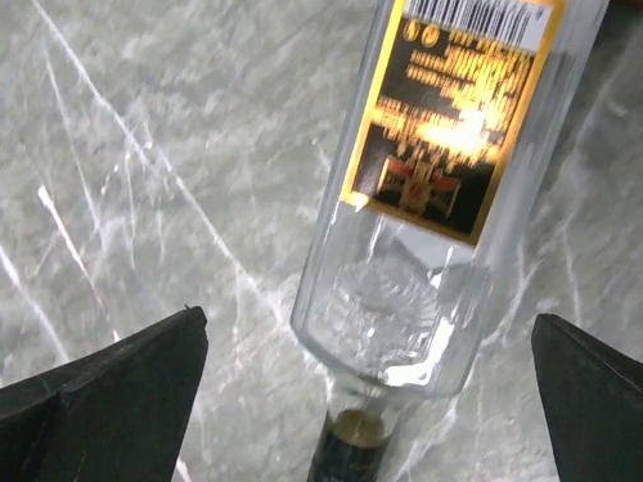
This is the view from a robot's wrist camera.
**Please tell me the depth of the point at (205, 32) as seen from the camera. Give it in meters.**
0.264 meters

**The point at (509, 121) from the point at (99, 399), distance in meters?**
0.123 meters

**Distance of the point at (223, 244) from the lens in meters?**
0.272 meters

**Hey, which is nearer the camera, the point at (369, 305) or the point at (509, 121)?**
the point at (509, 121)

**Say how much deeper the point at (423, 66) sits than the point at (99, 399). Give it in meters.**
0.058 meters

**Give me the direct distance from the point at (205, 32) to the point at (423, 66). Give it in meters.**
0.141 meters

